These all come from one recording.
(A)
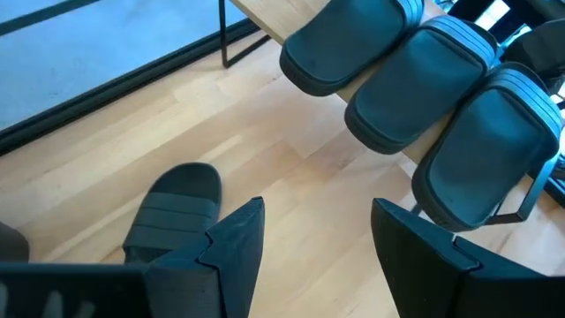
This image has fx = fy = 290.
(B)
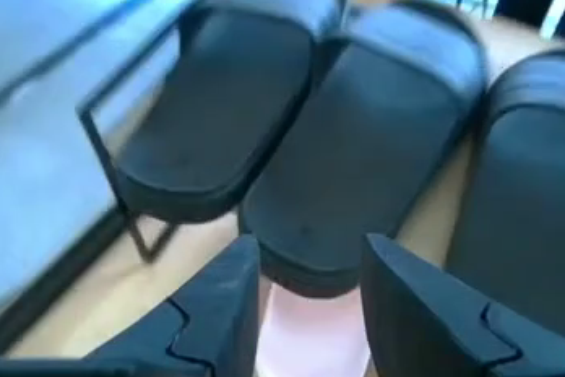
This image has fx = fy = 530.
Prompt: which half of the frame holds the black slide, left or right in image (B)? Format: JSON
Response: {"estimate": "right"}

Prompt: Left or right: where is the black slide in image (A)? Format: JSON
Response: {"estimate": "right"}

